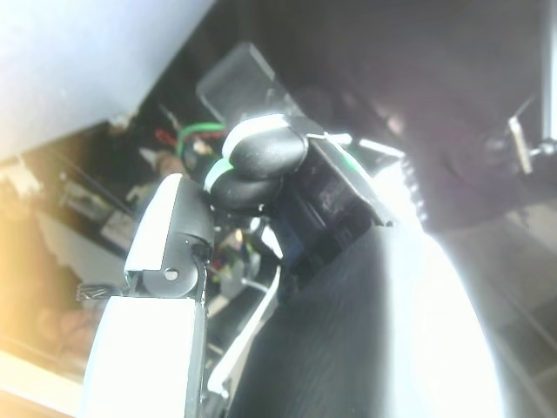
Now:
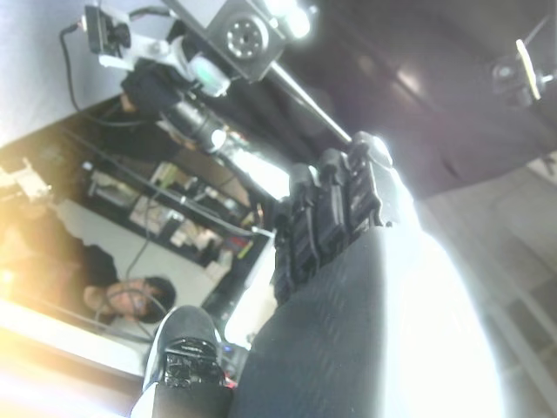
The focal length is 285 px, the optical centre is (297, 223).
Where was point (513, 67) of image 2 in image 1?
[505, 141]
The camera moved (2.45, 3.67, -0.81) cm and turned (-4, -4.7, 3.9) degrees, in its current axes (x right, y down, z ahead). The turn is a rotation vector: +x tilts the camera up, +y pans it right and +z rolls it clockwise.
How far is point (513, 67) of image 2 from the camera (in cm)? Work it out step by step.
Same point in image 1: (505, 141)
Lens distortion: small
Corrected for the turn = (505, 141) rotated by (4, 4.7, -3.9) degrees = (542, 96)
Disparity in x = 542 - 513 = 29 px
Pixels from centre = 542 - 297 = 245 px
Depth = (focal length × move right - pixels from centre × move ahead) / disparity = (285 × 2.45 - 245 × (-0.81)) / 29 = (698.25 - (-198.45)) / 29 = 896.7 / 29 = 30.9 cm
